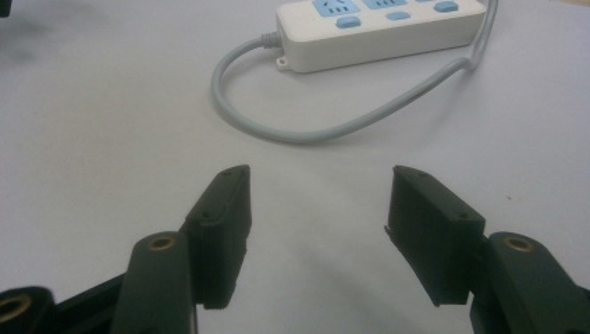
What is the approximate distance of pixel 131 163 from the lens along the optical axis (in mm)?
195

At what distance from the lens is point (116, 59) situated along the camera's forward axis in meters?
0.277

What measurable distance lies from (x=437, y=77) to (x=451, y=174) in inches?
2.37

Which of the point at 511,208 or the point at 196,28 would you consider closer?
the point at 511,208

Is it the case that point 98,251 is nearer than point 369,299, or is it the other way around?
point 369,299

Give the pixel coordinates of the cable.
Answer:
(324, 135)

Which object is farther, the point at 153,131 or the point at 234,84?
the point at 234,84

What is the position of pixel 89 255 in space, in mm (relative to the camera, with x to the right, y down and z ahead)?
(-106, 46, 156)

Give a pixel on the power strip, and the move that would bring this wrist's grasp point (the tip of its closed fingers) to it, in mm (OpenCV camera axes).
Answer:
(380,24), offset (58, -118, 123)

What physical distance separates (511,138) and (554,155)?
2.4 cm

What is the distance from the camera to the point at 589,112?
0.673ft

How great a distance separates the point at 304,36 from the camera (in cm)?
22.9

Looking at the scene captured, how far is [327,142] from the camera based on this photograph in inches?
7.81

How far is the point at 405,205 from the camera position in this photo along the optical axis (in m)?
0.089

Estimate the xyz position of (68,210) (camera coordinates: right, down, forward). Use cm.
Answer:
(-13.1, 2.6, 17.4)

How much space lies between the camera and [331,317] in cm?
13.3

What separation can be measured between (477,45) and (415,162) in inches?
5.71

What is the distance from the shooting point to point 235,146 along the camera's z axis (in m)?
0.200

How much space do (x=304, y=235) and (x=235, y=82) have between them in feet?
0.477
